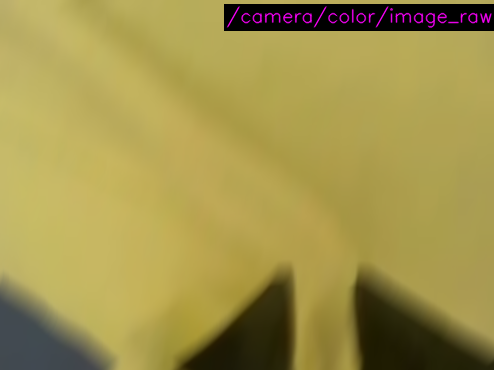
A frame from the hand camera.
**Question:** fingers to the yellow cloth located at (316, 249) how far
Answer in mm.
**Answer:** ~49 mm

